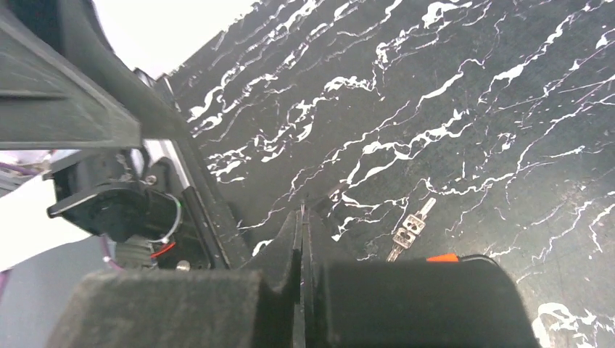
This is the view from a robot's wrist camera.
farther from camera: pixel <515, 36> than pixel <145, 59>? No.
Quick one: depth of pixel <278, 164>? 39.3cm.
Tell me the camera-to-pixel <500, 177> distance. 29.5cm.
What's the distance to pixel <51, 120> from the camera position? 14.0cm.
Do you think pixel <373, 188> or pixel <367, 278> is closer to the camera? Pixel <367, 278>.
